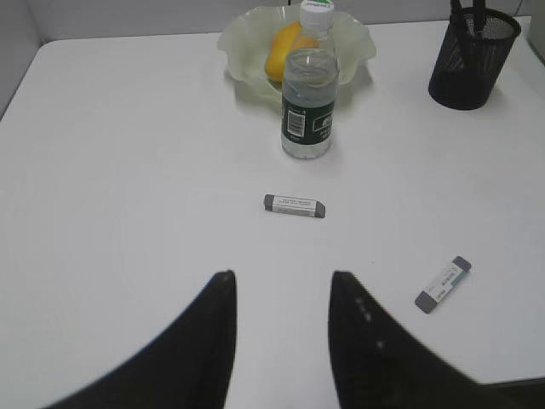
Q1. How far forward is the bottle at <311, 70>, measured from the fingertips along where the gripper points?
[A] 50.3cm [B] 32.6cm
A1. B

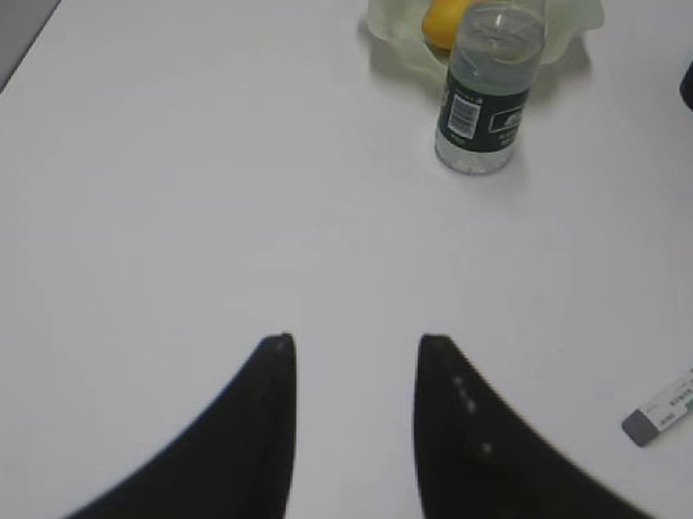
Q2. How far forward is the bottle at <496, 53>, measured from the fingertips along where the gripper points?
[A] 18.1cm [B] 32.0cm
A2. B

